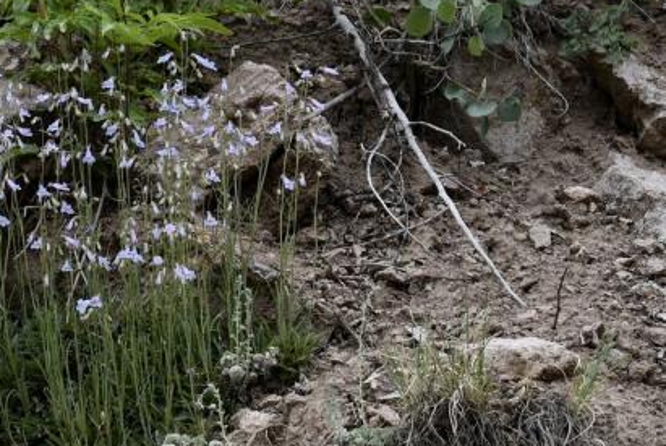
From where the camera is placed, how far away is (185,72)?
4926mm

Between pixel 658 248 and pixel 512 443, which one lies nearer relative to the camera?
pixel 512 443

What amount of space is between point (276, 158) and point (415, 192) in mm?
475

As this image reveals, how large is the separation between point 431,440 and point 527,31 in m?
1.82

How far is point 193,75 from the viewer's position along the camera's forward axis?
4968 millimetres

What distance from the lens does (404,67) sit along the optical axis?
523 centimetres

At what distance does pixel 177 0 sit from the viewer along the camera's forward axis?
492 cm

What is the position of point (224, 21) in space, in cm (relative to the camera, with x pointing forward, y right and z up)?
(525, -37, 69)

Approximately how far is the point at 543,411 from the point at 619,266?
101 cm

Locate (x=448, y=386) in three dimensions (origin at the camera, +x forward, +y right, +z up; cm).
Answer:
(388, 28, -40)

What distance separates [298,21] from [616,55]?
1060 mm

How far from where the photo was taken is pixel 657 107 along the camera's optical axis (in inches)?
205

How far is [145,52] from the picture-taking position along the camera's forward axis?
4.85 metres

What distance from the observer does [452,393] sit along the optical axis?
3866 millimetres

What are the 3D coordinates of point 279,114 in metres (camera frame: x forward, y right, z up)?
(4.85, -0.17, 0.34)

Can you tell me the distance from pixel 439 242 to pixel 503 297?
0.31 m

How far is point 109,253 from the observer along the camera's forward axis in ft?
15.3

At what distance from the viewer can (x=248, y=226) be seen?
15.7 feet

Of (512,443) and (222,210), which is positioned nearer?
(512,443)

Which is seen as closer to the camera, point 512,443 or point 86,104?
point 512,443

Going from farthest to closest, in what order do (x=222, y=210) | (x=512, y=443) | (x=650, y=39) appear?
(x=650, y=39), (x=222, y=210), (x=512, y=443)

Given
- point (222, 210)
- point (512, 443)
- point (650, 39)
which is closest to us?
point (512, 443)

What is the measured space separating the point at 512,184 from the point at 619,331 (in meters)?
0.81
